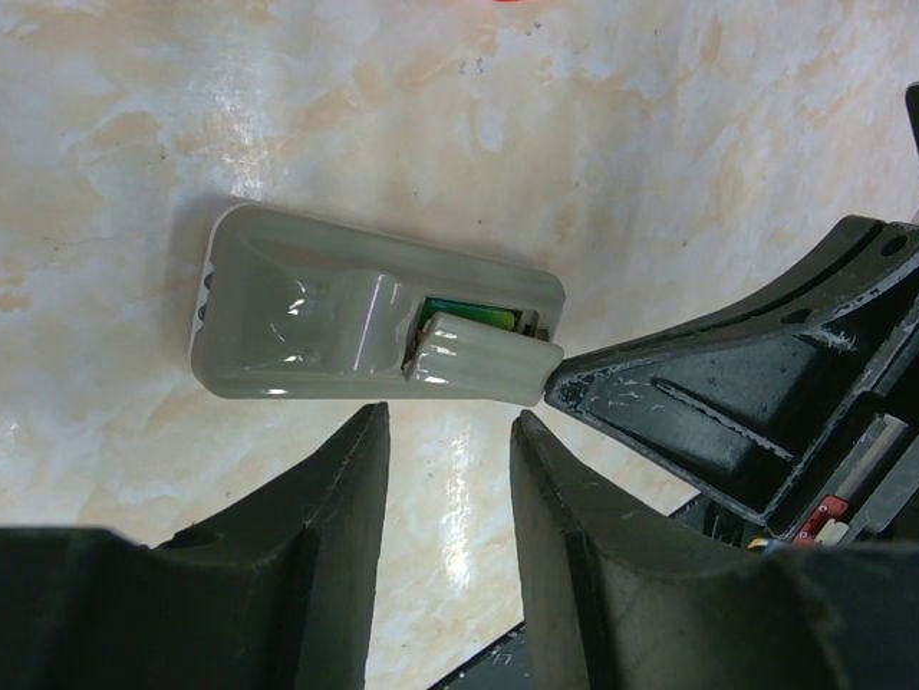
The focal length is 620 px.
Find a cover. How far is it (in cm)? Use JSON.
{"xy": [478, 361], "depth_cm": 19.4}
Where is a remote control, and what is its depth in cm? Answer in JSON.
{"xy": [306, 318], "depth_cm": 15.8}
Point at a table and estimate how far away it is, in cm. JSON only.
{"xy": [43, 144], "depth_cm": 12.9}
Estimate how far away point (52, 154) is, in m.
0.130
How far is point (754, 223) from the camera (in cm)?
35.3
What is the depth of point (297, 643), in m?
0.061
